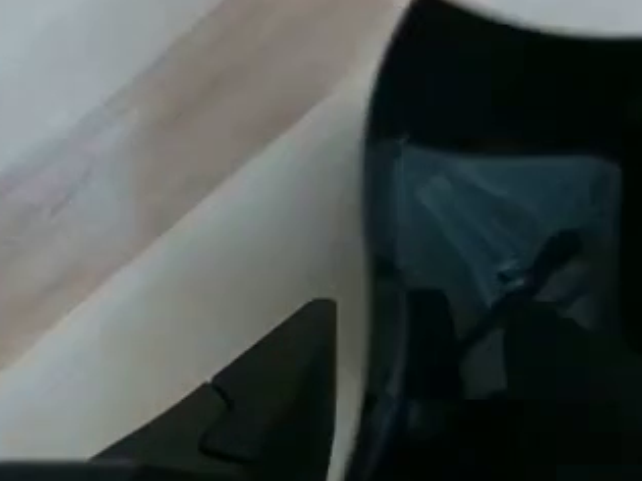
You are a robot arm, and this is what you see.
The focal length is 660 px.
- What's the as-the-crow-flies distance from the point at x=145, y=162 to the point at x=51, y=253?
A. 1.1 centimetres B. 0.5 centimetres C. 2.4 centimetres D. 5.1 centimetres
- C
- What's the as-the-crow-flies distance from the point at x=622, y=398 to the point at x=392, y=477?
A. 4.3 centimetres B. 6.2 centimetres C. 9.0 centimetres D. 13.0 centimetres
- A
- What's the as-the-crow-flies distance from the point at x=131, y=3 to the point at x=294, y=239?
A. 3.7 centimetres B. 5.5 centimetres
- B
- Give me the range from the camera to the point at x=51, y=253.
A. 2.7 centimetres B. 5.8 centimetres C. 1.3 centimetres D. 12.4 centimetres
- D
